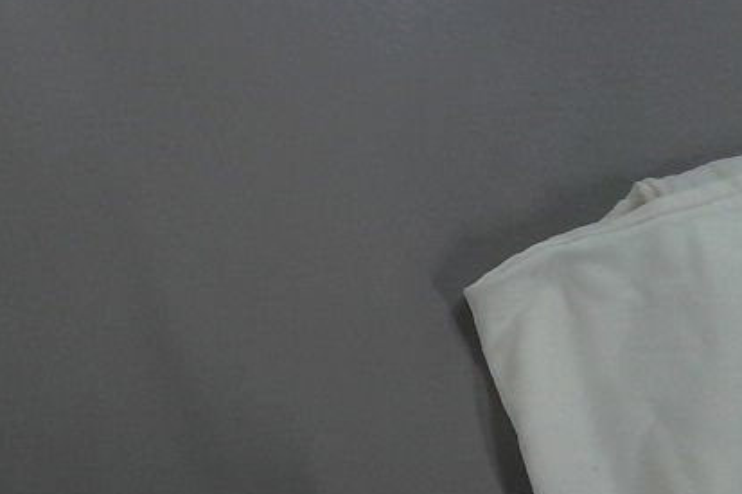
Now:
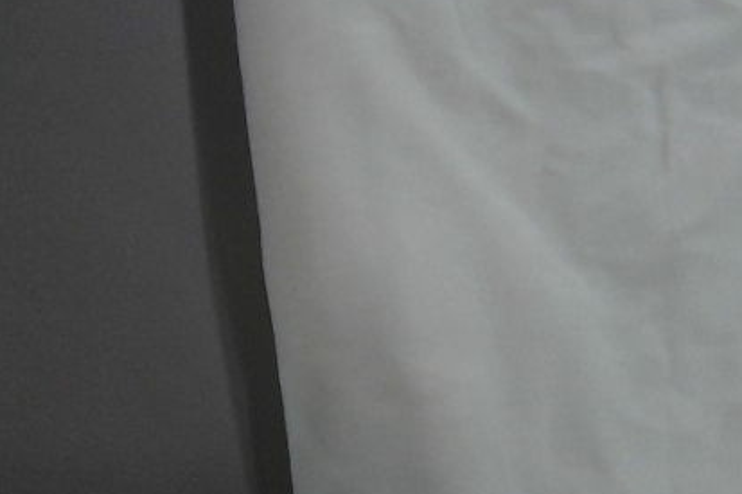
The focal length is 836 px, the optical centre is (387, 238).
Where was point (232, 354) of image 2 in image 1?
out of view
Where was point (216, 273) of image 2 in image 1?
out of view
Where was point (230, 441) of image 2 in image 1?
out of view
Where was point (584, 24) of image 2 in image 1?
out of view
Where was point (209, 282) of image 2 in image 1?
out of view
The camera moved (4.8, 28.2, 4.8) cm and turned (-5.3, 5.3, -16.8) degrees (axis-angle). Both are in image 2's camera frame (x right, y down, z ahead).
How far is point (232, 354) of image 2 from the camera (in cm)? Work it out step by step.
Same point in image 1: out of view, so can't triangulate
Depth ~ 16.7 cm
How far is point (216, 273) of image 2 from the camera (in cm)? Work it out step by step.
Same point in image 1: out of view, so can't triangulate
Depth ~ 16.8 cm
